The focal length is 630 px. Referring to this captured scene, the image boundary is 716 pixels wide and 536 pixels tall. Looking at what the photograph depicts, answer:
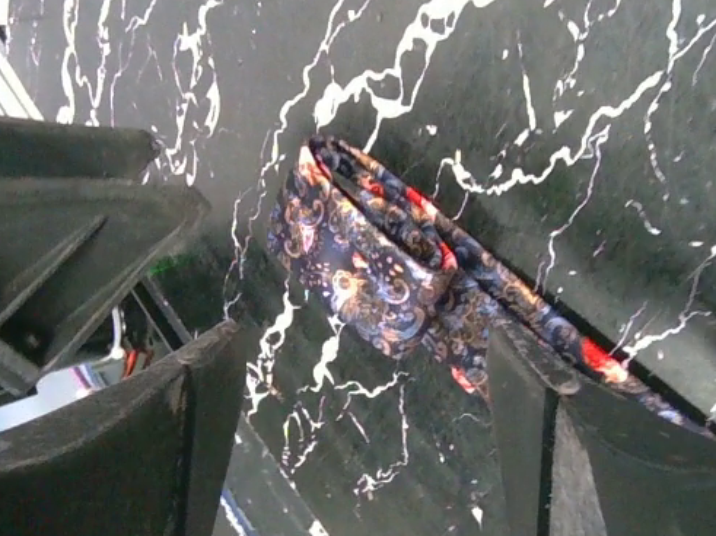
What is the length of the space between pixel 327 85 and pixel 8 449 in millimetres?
217

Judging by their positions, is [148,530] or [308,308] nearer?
[148,530]

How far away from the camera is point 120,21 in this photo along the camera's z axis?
38.5 cm

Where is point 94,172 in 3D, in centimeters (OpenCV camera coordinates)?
(-11.7, -4.3, 28.8)

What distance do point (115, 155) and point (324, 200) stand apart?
0.121 metres

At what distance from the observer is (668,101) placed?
171 mm

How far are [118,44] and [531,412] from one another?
37.2 centimetres

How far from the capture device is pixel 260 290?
1.082ft

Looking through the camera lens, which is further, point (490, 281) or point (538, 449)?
point (490, 281)

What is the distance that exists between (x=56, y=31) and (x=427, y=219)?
14.03 inches

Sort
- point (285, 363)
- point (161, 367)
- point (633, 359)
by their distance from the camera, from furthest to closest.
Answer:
point (285, 363), point (633, 359), point (161, 367)

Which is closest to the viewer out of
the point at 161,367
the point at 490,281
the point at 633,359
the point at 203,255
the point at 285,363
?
the point at 161,367

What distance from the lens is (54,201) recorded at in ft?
0.666

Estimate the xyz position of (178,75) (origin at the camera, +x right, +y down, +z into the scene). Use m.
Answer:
(-0.097, -0.105, 0.349)

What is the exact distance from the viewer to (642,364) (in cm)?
19.0

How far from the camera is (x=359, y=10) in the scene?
248 millimetres

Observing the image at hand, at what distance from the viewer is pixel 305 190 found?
228mm

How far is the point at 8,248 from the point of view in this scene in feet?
0.657

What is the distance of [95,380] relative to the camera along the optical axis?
51.1 centimetres

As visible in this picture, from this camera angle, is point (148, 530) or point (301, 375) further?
point (301, 375)

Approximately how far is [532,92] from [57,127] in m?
0.200

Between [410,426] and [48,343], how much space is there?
0.142m

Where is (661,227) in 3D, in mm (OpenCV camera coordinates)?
(89, -12, 179)
